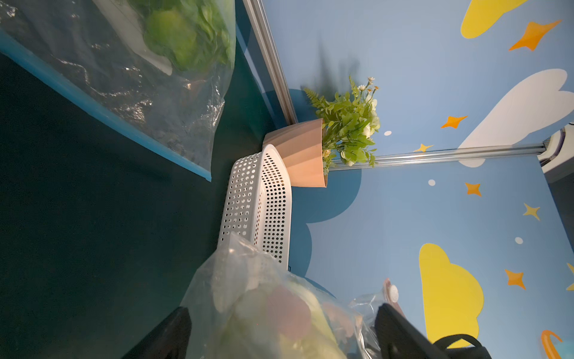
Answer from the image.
Please find the distance between the basket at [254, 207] and the gripper's fingertips. A rough figure will do.

About 25 centimeters.

